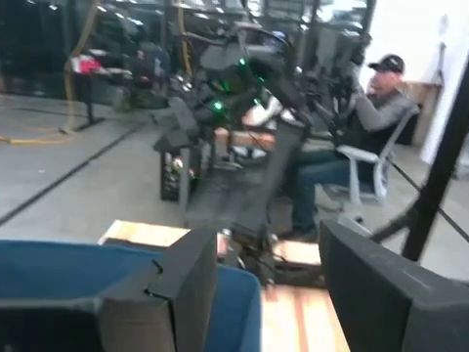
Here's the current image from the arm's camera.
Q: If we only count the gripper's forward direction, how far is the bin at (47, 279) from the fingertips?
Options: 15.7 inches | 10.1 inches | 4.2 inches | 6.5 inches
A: 10.1 inches
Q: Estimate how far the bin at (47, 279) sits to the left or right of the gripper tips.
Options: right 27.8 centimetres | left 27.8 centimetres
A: left 27.8 centimetres
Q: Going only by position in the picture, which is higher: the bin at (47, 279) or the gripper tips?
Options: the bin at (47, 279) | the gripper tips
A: the gripper tips
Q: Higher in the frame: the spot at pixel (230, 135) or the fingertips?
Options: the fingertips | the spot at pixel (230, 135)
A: the spot at pixel (230, 135)
